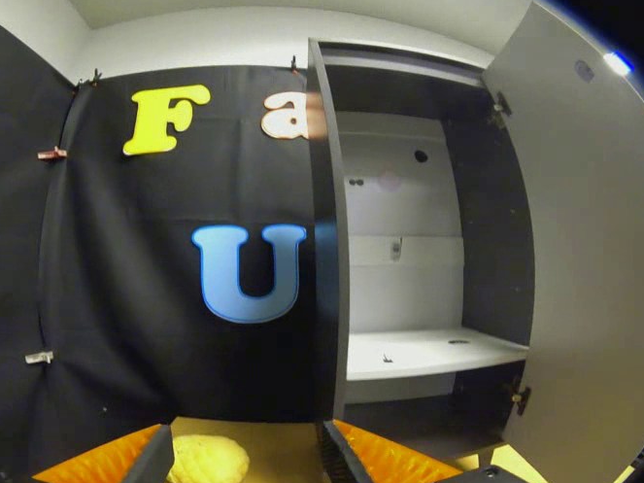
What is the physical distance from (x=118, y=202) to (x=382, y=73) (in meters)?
0.815

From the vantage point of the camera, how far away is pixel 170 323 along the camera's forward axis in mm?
752

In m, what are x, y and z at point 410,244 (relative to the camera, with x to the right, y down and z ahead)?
(0.215, 0.003, 0.731)

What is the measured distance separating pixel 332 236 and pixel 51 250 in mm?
833

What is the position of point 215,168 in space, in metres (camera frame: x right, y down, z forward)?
(-0.310, -0.259, 0.878)

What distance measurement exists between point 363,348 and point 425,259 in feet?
1.026

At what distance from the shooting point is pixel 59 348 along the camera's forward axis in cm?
61.6

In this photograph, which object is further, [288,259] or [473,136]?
[288,259]

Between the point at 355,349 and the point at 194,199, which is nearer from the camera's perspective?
the point at 355,349

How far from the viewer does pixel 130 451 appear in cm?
8.3

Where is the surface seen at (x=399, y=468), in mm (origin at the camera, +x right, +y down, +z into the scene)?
(38, 95, 87)

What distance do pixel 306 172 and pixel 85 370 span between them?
97.6 cm

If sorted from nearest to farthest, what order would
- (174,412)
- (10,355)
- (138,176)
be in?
(10,355) < (174,412) < (138,176)

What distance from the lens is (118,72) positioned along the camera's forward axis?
92.0 cm

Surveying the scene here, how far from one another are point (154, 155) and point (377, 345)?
0.872m

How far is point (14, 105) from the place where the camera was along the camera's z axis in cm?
48.8

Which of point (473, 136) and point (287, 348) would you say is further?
point (287, 348)

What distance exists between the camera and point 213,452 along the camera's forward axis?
0.416m

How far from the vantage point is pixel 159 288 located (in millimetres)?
766

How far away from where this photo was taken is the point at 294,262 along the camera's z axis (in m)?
0.857

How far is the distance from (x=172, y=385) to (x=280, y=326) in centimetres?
38.0

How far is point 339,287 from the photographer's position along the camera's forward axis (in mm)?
406

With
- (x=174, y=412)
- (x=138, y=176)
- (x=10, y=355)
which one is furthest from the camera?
(x=138, y=176)
